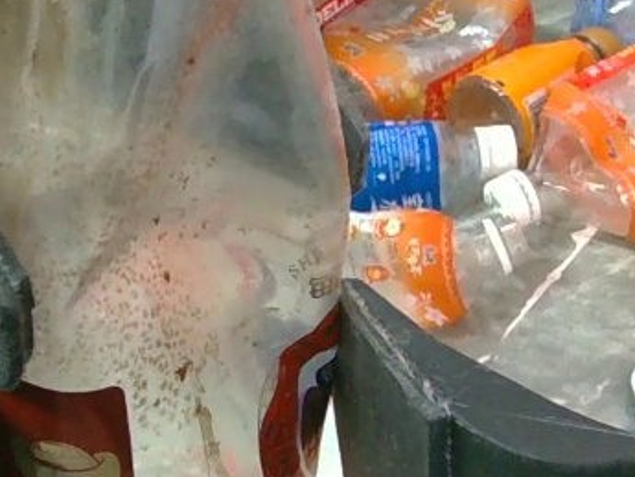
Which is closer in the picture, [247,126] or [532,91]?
[247,126]

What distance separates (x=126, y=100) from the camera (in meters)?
0.090

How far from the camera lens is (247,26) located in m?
0.094

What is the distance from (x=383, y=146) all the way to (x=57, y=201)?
39.2cm

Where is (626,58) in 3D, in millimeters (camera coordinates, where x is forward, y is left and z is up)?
(506, -184, 110)

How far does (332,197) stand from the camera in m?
0.112

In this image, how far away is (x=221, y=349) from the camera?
4.17 inches

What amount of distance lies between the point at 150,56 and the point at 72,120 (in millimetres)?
12

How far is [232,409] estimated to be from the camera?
0.110 m

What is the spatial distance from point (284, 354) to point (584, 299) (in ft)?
1.207

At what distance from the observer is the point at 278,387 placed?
0.375 feet

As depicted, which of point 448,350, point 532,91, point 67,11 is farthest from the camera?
point 532,91

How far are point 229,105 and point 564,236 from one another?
417 mm

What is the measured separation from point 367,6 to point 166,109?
0.522 metres

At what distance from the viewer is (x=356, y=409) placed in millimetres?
128

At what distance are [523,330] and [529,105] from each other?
13.9cm

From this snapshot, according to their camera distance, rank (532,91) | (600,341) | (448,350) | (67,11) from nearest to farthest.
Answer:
(67,11), (448,350), (600,341), (532,91)

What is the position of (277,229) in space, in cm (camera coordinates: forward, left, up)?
(10.5, 0.6, 0.1)

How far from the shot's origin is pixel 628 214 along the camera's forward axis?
441 millimetres

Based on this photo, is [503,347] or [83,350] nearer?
[83,350]

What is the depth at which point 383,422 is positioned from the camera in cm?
11.1

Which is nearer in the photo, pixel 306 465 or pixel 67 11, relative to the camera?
pixel 67 11

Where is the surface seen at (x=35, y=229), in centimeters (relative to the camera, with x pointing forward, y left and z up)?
(9.2, 3.4, 0.1)
